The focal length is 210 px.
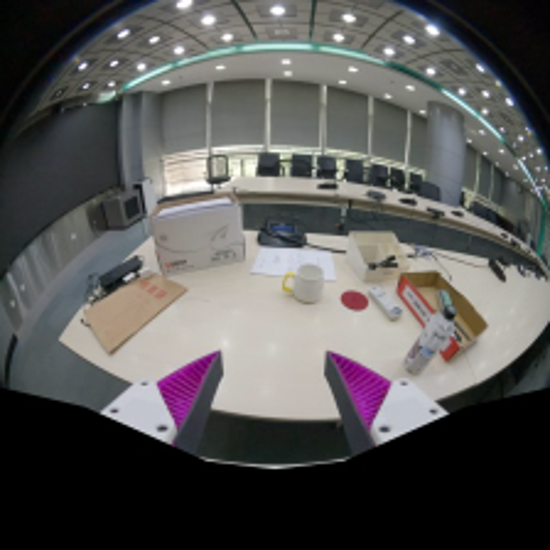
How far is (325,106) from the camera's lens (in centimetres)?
391.5

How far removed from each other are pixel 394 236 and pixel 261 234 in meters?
0.579

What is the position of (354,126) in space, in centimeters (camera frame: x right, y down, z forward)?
(199.3, -374.4, 420.4)

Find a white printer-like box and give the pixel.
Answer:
(200, 234)

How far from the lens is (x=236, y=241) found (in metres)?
0.752

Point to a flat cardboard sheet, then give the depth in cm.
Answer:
(133, 308), 55.6 cm

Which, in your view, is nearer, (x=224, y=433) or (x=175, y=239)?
(x=175, y=239)

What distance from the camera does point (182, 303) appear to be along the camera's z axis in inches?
23.77

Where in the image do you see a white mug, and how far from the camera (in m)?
[308,283], 0.581 m

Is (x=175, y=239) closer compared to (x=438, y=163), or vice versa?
(x=175, y=239)

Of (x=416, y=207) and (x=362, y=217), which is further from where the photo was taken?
(x=362, y=217)

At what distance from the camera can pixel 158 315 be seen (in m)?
0.553

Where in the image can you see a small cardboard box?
[376,251]

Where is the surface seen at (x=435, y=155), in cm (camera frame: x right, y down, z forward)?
(335.1, -247.8, 296.1)

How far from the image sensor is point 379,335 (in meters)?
0.511

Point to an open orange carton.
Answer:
(443, 303)

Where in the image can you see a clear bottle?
(428, 344)

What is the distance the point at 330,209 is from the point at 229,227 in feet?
6.129

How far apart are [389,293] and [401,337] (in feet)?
0.658

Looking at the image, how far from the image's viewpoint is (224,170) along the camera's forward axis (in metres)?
4.474

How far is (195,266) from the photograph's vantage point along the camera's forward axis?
73.7 centimetres

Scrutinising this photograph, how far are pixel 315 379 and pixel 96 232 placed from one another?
461.4 centimetres

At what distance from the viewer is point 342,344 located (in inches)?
19.35
